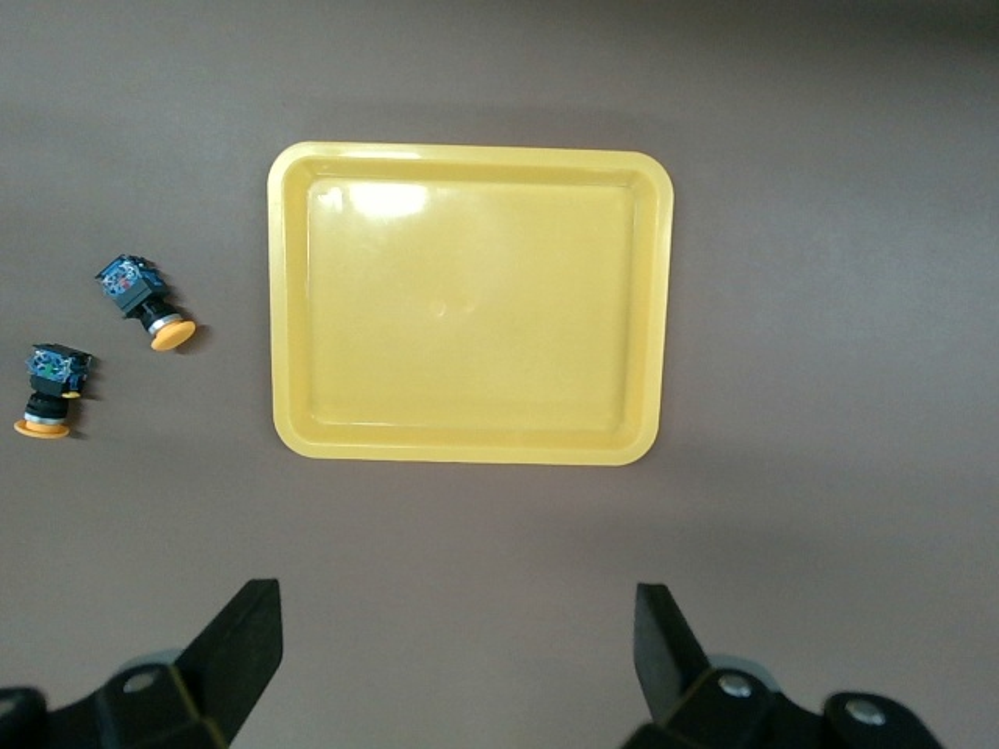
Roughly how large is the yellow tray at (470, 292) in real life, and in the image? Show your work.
Physical size ≈ 33.3 cm
Edge pixels: (270, 298), (665, 309)
Size in pixels = √((665 − 270)² + (309 − 298)²) = 395 px
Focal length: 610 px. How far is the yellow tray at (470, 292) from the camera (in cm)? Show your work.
Depth = focal length × physical size / size in pixels = 610 × 33.3 / 395 = 51.4 cm
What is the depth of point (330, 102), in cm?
51.0
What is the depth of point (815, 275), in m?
0.534
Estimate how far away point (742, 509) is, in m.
0.564
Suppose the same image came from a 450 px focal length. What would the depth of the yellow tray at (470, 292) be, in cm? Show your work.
Depth = focal length × physical size / size in pixels = 450 × 33.3 / 395 = 37.9 cm
